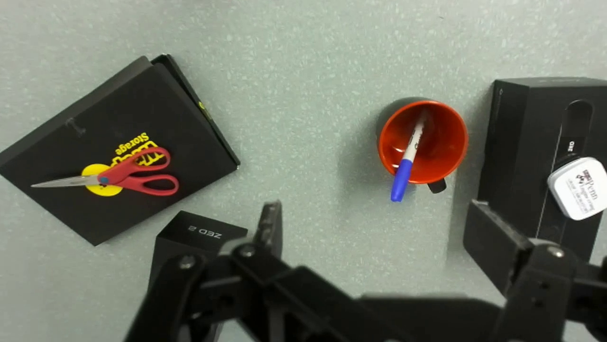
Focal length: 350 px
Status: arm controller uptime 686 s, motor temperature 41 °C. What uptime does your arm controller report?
The arm controller reports an uptime of 686 s.

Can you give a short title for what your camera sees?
Desk items viewed from above

the depth at the point at (x=414, y=144)? Measure in cm. A rough figure will do.
38 centimeters

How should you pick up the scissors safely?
Grip them by the handles with the blades kept closed and pointed away from people.

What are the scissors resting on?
A black box with yellow lettering

